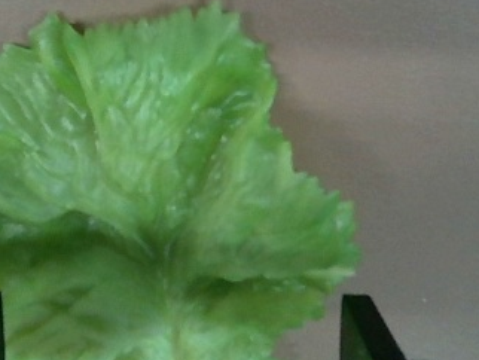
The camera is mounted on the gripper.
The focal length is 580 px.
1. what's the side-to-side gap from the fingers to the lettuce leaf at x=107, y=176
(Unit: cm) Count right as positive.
-1.8
